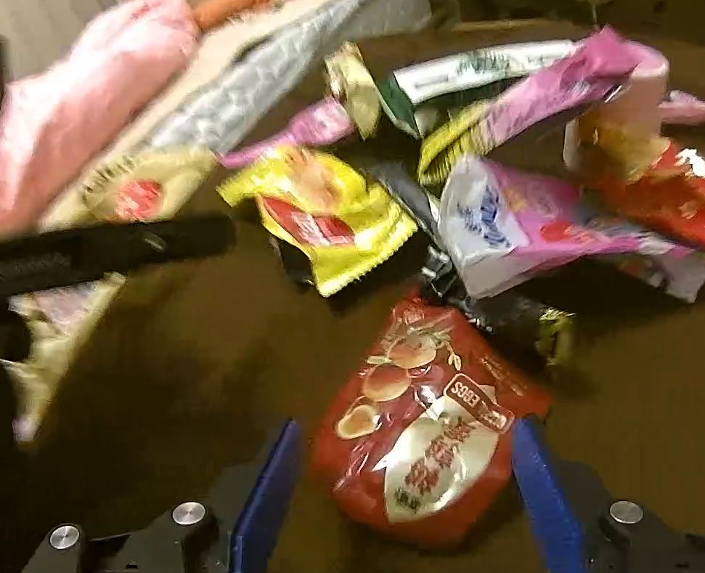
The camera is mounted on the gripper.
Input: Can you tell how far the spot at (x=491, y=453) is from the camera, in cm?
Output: 11.8
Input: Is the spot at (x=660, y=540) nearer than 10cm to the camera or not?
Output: yes
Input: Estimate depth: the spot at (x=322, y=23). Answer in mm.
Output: 715
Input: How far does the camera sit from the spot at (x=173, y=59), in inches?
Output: 28.5
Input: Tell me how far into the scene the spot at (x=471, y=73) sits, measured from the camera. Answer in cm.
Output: 25.4
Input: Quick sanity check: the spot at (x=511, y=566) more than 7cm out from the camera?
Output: yes
